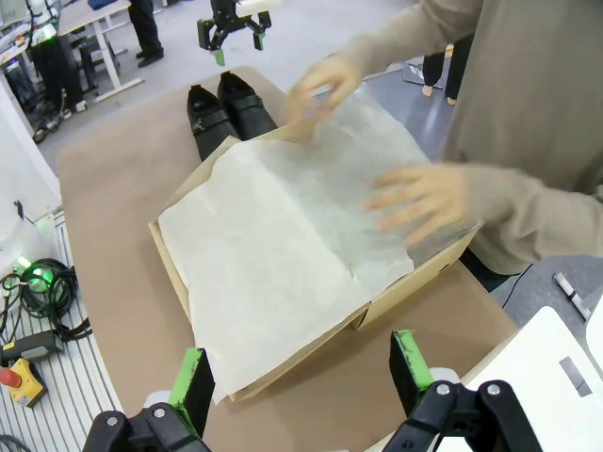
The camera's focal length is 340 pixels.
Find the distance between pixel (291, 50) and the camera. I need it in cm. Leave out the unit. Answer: 232.4
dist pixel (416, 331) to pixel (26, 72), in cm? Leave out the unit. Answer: 352.1
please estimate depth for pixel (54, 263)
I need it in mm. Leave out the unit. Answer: 745
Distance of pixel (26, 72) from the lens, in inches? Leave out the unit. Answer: 84.8
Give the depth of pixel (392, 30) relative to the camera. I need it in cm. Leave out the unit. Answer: 44.7
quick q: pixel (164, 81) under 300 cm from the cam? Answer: yes
